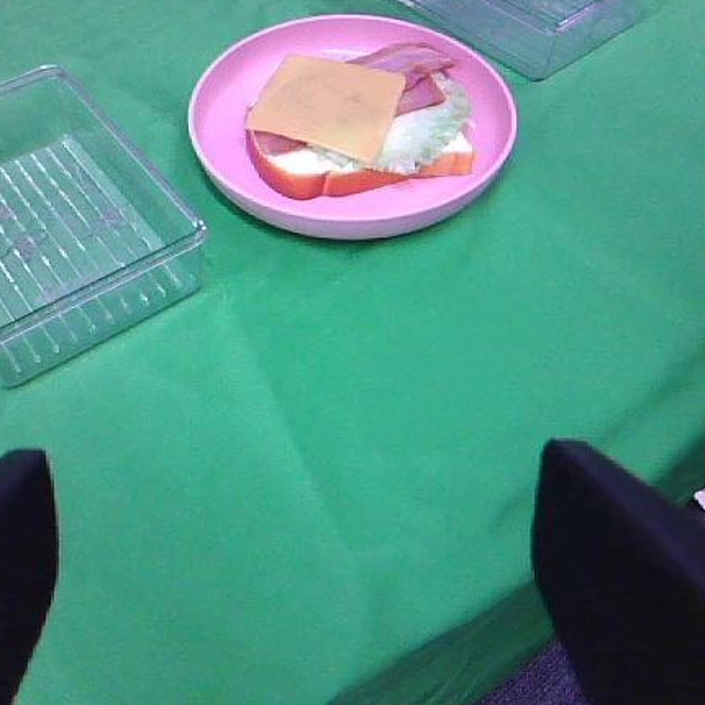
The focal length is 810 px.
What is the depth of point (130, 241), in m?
0.492
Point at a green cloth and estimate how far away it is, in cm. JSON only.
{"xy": [292, 463], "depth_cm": 39.5}
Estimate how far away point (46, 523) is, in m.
0.116
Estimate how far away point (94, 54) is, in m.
0.622
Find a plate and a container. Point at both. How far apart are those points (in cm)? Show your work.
Plate: pixel (399, 209), depth ≈ 49.6 cm
Container: pixel (50, 238), depth ≈ 49.4 cm
Difference across the image ≈ 21.4 cm
Depth difference = 49.6 - 49.4 = 0.2 cm
Straight-line distance = √(difference across the image² + depth difference²) = √(21.4² + 0.2²) = 21.4 cm
